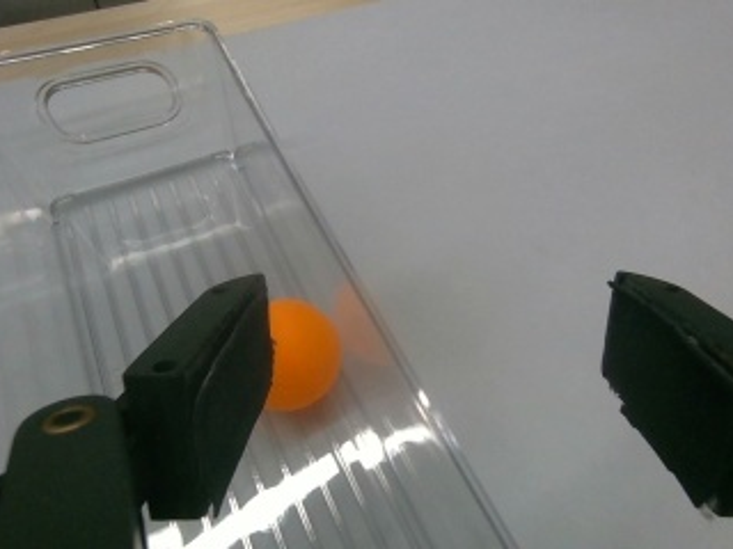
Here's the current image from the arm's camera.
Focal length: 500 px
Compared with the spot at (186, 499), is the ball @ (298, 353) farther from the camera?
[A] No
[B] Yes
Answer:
[B] Yes
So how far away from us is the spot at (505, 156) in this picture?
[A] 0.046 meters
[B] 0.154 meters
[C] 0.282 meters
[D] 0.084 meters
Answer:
[C] 0.282 meters
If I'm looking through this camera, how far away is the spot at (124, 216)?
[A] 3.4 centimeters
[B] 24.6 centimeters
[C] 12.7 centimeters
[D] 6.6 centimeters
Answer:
[B] 24.6 centimeters
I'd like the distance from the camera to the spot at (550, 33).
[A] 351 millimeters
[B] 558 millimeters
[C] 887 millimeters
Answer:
[A] 351 millimeters
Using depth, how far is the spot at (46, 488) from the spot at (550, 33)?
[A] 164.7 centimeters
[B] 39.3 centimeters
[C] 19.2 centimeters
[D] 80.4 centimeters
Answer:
[B] 39.3 centimeters
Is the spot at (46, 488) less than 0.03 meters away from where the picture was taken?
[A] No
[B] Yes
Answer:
[A] No
